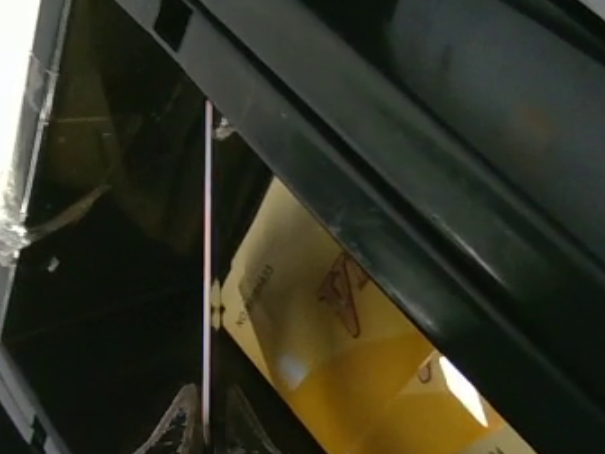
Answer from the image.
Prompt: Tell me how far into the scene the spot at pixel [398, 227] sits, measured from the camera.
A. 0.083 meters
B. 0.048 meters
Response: A.

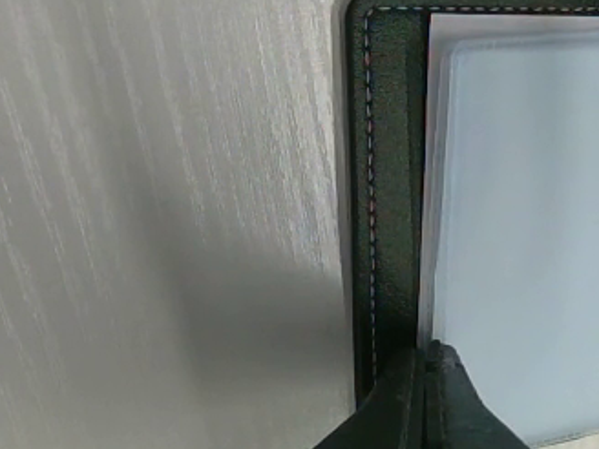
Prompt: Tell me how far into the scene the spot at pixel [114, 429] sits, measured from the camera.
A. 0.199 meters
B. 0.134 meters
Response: B.

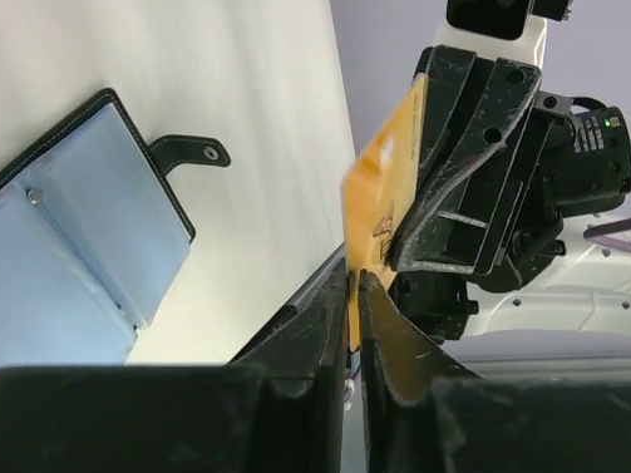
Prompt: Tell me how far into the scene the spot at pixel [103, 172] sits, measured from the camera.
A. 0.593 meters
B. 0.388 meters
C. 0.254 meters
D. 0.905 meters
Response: C.

